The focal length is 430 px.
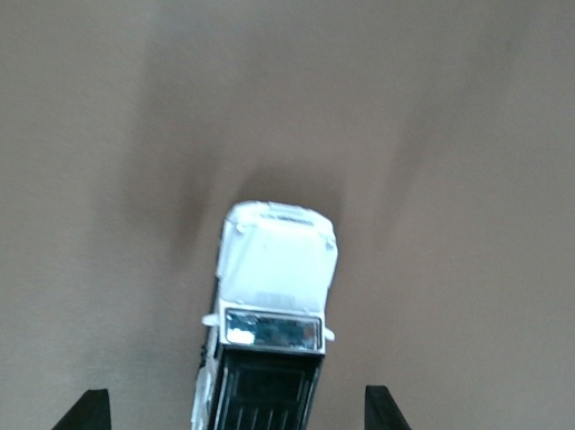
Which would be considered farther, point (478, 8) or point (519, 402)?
point (519, 402)

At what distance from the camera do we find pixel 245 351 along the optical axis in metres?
0.168

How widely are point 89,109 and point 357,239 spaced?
0.444 feet

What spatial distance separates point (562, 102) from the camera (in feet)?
0.706

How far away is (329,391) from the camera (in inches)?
9.21

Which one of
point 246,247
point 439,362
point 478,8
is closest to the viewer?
point 246,247

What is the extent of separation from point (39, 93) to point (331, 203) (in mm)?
135

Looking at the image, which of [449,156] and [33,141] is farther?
[449,156]

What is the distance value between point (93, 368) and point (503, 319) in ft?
0.721

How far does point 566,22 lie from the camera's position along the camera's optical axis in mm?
206

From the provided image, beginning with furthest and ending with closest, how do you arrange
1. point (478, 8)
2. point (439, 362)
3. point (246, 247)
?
point (439, 362), point (478, 8), point (246, 247)

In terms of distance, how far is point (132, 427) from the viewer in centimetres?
21.8

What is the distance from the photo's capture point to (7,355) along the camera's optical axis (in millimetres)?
196

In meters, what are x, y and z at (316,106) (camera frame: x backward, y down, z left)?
(-0.195, -0.048, -0.013)

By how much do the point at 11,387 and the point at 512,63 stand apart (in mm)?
285

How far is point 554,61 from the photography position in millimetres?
209

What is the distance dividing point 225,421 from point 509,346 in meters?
0.170

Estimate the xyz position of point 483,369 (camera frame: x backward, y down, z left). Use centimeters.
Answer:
(-24.8, 8.9, -11.2)

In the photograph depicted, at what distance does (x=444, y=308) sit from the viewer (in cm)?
23.3

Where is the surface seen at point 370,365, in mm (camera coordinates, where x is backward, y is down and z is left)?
(-234, 82, -45)

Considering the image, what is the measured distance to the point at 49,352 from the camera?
0.655ft

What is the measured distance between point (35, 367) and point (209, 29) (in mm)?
178
